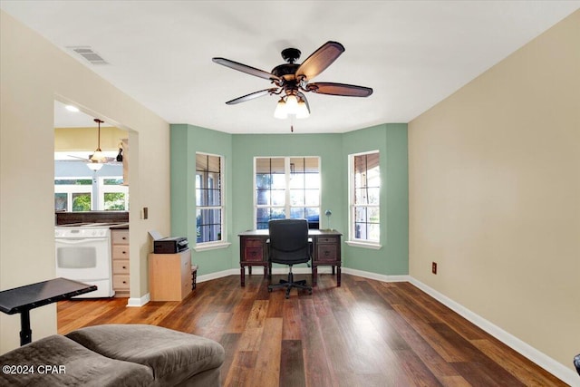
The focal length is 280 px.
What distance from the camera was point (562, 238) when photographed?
6.48ft

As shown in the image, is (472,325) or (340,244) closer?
(472,325)

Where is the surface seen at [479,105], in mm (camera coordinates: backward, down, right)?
(-2785, -867, 1873)

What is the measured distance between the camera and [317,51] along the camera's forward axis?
169cm

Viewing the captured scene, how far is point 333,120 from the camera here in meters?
4.30

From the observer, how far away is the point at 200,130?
15.0 feet

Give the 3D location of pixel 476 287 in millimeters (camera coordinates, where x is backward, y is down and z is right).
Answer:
(-2865, 957, 1891)

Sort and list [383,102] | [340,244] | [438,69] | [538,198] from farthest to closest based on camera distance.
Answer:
[340,244]
[383,102]
[438,69]
[538,198]

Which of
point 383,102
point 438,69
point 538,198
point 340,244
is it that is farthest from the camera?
point 340,244

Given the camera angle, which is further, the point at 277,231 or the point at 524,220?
the point at 277,231

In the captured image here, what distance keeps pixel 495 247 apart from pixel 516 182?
643 millimetres

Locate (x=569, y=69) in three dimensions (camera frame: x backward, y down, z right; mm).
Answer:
(-1914, -842, 1896)

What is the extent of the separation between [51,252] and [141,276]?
1.51 metres

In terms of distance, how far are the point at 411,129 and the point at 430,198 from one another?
121 cm

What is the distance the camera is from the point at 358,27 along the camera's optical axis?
199cm

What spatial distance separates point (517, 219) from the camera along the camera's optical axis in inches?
92.4

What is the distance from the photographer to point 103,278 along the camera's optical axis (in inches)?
145

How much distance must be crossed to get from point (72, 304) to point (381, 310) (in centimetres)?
386

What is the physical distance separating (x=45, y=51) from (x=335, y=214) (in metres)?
4.20

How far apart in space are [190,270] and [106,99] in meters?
2.40

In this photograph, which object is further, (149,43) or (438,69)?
(438,69)

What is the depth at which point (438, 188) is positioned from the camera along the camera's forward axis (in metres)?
3.60

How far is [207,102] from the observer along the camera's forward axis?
11.3 ft
